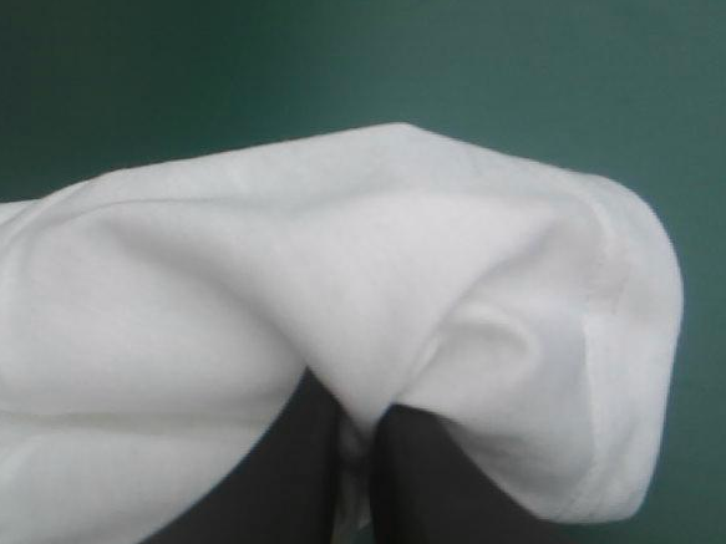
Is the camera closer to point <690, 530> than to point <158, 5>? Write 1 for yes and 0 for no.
1

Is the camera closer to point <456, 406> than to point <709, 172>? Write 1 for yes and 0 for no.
1

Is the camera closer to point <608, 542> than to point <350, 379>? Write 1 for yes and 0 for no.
0

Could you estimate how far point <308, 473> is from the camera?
about 0.081 meters

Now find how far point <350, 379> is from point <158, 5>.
about 0.150 meters

